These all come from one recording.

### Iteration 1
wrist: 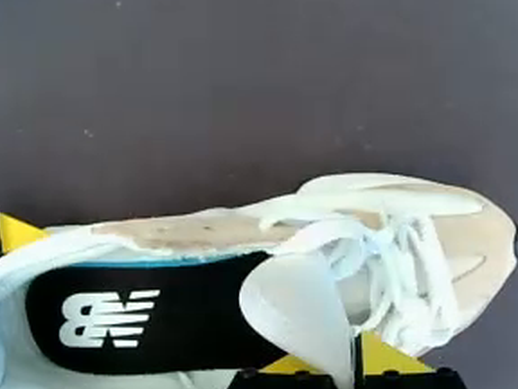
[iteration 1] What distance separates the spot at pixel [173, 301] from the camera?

roughly 180 mm


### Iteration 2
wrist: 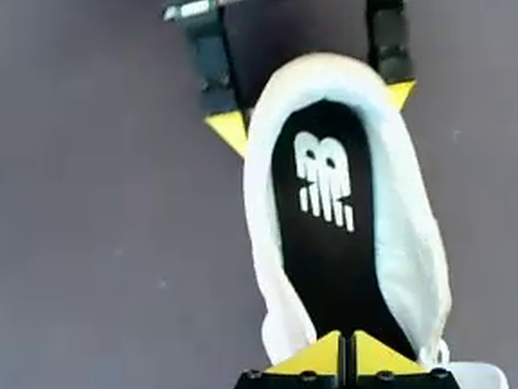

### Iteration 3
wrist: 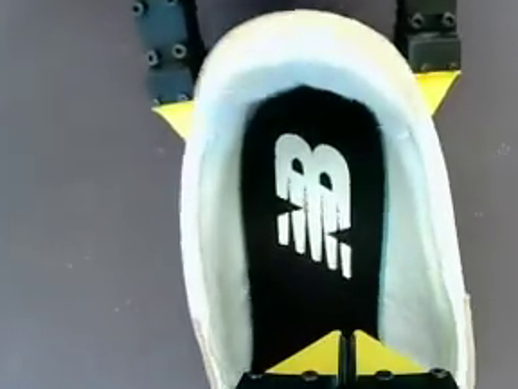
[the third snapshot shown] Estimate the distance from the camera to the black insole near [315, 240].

roughly 151 mm

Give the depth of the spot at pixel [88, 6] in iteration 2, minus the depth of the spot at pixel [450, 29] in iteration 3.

155 mm


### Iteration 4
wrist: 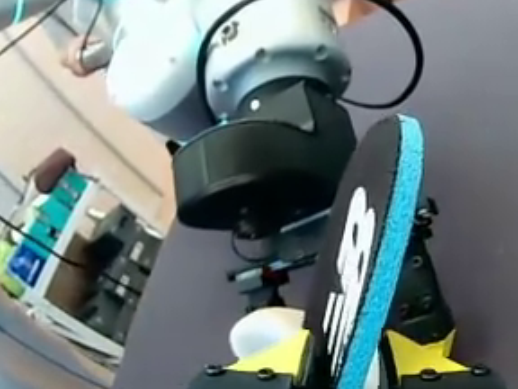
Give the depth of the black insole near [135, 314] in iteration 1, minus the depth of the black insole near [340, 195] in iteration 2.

-35 mm

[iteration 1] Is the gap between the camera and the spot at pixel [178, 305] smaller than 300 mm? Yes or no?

yes

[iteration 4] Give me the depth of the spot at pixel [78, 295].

roughly 1940 mm

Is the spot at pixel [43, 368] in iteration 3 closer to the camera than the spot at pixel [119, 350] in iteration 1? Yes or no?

no

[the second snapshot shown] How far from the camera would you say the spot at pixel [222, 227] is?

roughly 265 mm

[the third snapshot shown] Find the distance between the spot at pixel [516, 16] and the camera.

roughly 158 mm

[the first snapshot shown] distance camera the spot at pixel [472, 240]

roughly 159 mm

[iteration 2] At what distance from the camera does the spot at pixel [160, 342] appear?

roughly 278 mm

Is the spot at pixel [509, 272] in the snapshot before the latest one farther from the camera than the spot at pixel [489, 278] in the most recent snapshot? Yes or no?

no

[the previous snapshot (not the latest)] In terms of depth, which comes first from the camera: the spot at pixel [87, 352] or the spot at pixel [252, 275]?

the spot at pixel [252, 275]

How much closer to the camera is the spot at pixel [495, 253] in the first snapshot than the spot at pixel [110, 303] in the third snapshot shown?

64 mm

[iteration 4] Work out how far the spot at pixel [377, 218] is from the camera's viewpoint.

roughly 73 mm

